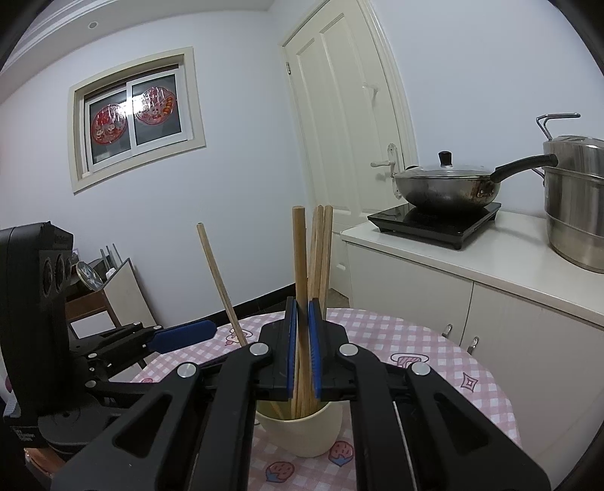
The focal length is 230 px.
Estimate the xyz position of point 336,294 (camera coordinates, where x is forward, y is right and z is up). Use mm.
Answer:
(1760, 276, -367)

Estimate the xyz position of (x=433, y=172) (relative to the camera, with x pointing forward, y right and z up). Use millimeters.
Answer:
(465, 312, 174)

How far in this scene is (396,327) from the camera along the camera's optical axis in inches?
13.23

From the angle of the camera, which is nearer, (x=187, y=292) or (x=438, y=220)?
(x=438, y=220)

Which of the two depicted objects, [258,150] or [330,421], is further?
[258,150]

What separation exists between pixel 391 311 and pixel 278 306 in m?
1.311

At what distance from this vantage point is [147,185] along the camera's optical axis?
1.228 m

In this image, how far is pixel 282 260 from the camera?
1739 mm

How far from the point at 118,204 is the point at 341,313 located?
151.2 centimetres

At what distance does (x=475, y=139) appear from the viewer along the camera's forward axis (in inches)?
22.38

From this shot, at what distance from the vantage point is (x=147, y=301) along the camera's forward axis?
134.0 cm

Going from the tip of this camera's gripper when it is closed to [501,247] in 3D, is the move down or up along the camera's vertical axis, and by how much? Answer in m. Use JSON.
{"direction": "up", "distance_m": 0.035}

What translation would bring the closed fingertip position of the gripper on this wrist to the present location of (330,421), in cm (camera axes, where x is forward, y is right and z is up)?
(1.2, 2.1, -9.8)

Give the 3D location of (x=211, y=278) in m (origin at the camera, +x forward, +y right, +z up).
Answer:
(1.536, -0.625, -0.225)

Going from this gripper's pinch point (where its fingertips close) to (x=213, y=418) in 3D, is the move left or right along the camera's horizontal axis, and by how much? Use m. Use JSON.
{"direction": "left", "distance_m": 0.025}

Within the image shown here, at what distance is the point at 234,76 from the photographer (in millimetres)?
1277

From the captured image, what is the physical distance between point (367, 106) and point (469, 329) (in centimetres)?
102.1

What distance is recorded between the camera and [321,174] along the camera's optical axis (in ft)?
4.871

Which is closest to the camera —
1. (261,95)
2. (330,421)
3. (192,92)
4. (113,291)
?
(330,421)

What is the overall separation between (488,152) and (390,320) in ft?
2.199

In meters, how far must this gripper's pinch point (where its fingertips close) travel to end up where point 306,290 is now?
0.015

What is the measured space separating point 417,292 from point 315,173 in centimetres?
125.0

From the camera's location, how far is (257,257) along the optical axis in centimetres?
164.9

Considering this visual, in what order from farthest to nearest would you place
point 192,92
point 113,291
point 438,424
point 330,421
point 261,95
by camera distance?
point 261,95 > point 192,92 > point 113,291 > point 330,421 > point 438,424

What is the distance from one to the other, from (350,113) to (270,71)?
82.9 cm

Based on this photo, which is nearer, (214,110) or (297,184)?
(214,110)

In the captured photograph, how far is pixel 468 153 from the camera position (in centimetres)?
61.4
